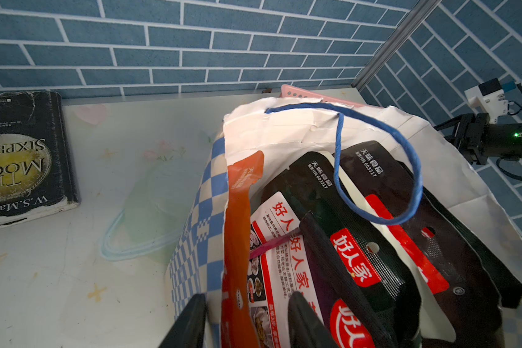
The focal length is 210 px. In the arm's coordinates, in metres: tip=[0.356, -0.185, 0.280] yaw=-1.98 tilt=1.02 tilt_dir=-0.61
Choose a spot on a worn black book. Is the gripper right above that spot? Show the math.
Worn black book: pixel (23, 184)
Where the gripper would land: (193, 301)
Error right in the image ~ -0.262 m
Error up in the image ~ 0.140 m
Image right, in the arm's axes = (cos(yaw), sin(yaw)) = (cos(-1.98), sin(-1.98)) = (-0.398, -0.917)
Image up, in the arm's axes = (-sin(yaw), cos(yaw)) = (0.917, -0.398)
Move = error right * image right + error up * image up = -0.262 * (-0.398, -0.917) + 0.140 * (0.917, -0.398) = (0.233, 0.185) m
Target = tip + move = (0.356, -0.185) + (0.233, 0.185) = (0.589, 0.000) m
Distance to move = sqrt(0.233**2 + 0.185**2) = 0.298 m
Lined up (within 0.02 m)? 0.298 >= 0.02, so no
